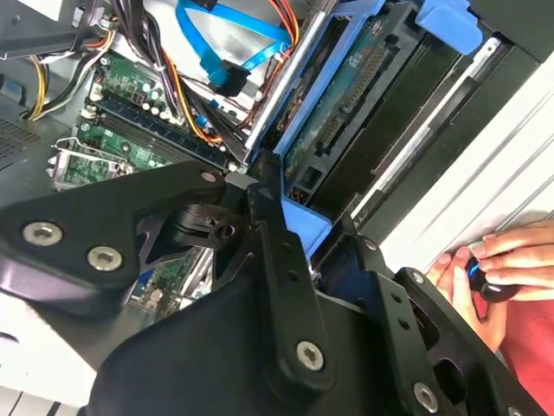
Let me check the distance from the spot at pixel 308,231 to the spot at pixel 212,67. In millimetres, please. Digits only.
86

If I'm looking through this camera, how far away is the spot at pixel 468,217, in millimetres? Digits only.
414

Which object, the spot at pixel 308,231 or the spot at pixel 187,67, has more distance to the camera?
spot at pixel 187,67

What's the distance to the spot at pixel 492,378 from the camera position, in millimetres? Digits only.
84

Tell me the distance from the camera to the spot at pixel 484,375. In millimetres, please. Digits only.
85

Quick one: depth of the spot at pixel 164,235, in millimetres? Digits only.
100

i need the depth for the spot at pixel 212,67
In millimetres, please. Digits only.
152

